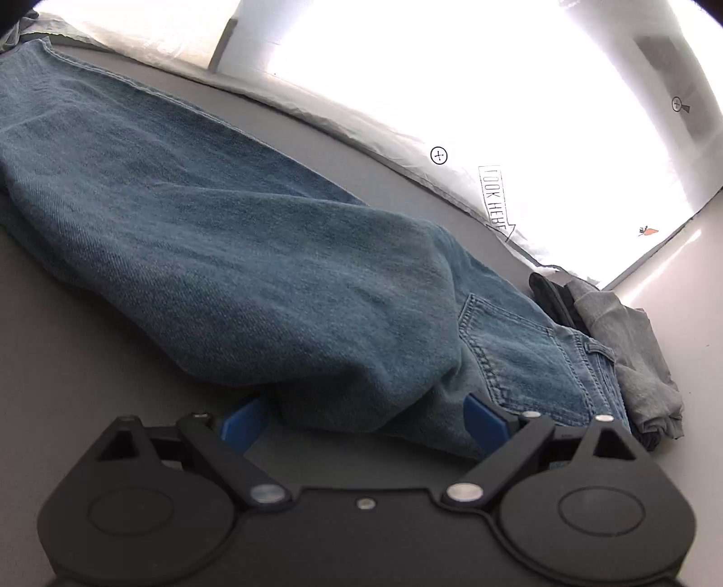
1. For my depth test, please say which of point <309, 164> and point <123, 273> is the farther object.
point <309, 164>
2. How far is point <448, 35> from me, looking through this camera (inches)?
12.3 in
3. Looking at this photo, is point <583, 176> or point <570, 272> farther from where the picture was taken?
point <570, 272>
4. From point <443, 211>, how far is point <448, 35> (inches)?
10.1 in
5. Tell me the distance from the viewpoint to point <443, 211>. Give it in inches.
18.4 in
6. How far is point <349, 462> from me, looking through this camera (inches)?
6.4 in
